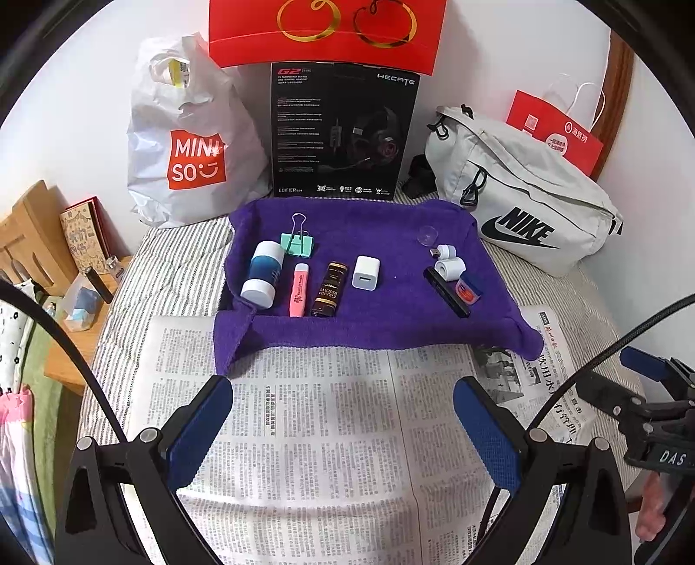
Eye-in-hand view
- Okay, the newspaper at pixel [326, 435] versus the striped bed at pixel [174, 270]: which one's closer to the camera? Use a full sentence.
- Comparing how far the newspaper at pixel [326, 435] and the striped bed at pixel [174, 270] are from the camera, the nearer is the newspaper.
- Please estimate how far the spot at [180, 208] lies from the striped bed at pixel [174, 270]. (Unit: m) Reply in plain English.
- Straight-line distance, the spot at [180, 208] to the striped bed at pixel [174, 270]: 0.098 m.
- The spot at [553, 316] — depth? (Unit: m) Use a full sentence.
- Relative to the camera, the spot at [553, 316] sits at a depth of 0.305 m.
